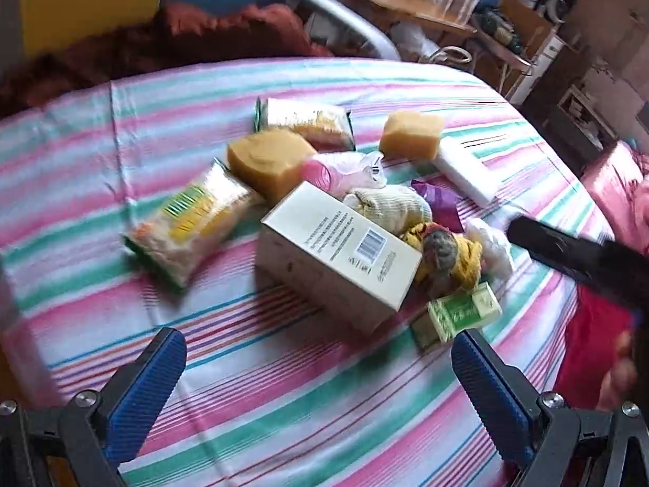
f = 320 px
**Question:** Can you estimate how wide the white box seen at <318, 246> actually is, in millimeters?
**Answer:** Something like 67 mm.

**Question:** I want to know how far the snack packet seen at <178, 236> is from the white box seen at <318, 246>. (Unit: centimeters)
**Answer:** Estimated: 9.5 cm.

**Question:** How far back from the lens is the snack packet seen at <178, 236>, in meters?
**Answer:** About 0.204 m.

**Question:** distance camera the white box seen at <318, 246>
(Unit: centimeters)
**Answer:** Estimated at 19.5 cm.

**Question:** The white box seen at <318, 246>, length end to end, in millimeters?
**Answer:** Approximately 97 mm.

